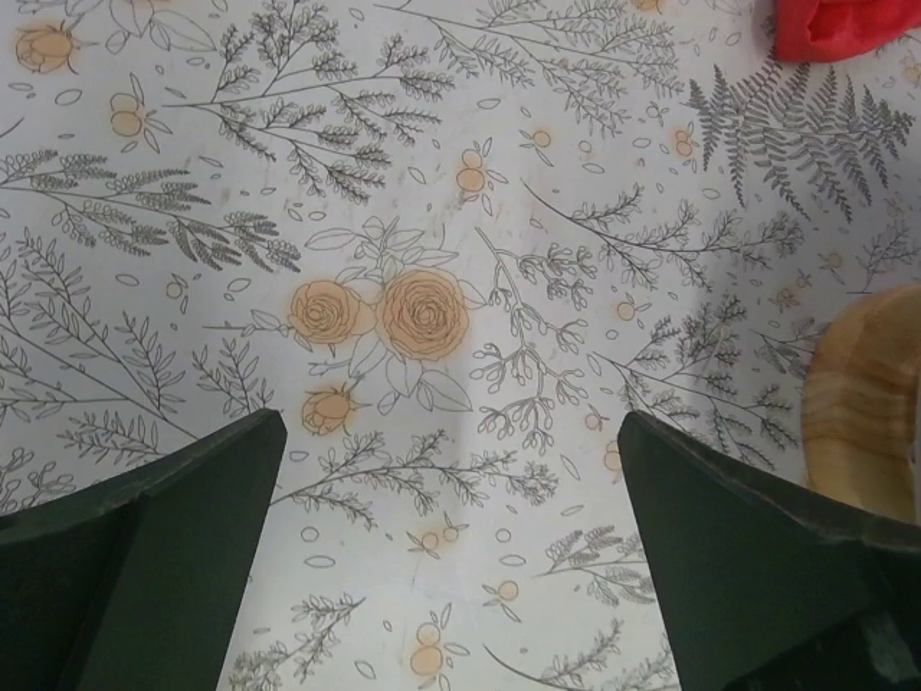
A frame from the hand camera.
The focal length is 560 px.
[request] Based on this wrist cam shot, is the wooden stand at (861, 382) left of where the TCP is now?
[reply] No.
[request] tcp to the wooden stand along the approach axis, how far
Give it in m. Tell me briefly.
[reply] About 0.078 m.
